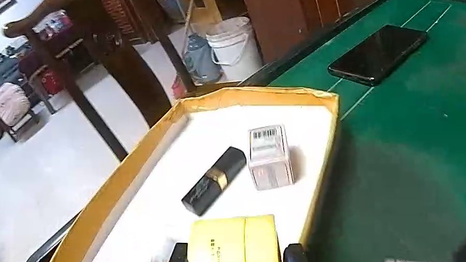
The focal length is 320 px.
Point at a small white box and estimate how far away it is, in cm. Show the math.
Pixel: (272, 157)
Opposite edges: (262, 127), (274, 188)
Span in pixels = √((274 − 262)² + (188 − 127)²) = 62 px
Physical span ≈ 5.4 cm
Distance from the camera = focal length × physical span / span in pixels = 320 × 5.4 / 62 = 27.9 cm
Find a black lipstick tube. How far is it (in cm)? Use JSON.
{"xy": [215, 180], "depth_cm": 27.7}
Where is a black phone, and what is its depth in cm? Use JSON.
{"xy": [380, 54], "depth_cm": 36.7}
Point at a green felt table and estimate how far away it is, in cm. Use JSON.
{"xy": [422, 157], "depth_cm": 24.6}
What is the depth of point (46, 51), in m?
0.60
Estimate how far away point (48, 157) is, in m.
2.39
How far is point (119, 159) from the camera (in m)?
0.81
